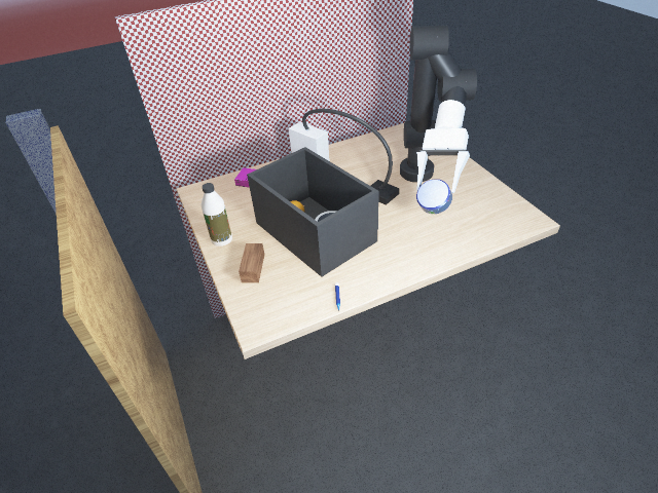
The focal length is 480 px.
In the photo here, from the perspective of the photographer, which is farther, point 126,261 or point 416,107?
point 126,261

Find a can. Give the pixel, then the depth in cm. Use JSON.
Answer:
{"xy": [434, 196], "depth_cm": 119.4}

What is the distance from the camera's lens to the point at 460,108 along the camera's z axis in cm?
125.0

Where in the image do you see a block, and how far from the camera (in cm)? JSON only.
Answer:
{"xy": [252, 263], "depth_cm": 122.5}

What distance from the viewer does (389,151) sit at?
136.0 centimetres

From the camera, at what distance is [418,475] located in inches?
63.00

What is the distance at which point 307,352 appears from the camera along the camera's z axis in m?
1.982

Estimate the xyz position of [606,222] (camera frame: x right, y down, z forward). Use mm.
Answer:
(1424, -124, 2482)

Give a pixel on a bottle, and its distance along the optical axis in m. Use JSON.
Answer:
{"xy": [215, 216], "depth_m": 1.273}

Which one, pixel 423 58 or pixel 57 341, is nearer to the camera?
pixel 423 58

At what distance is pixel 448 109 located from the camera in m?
1.247

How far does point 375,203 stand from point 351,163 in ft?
1.399

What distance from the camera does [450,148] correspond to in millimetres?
1224

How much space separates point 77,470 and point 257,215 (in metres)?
1.131

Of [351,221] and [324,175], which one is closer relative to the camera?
[351,221]

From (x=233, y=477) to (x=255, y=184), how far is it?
1.011 m

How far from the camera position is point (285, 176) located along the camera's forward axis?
4.515ft

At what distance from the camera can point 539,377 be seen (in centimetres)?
184.4

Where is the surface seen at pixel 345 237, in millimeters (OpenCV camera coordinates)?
(43, -22, 1217)

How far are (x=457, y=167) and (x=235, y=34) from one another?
2.569 feet
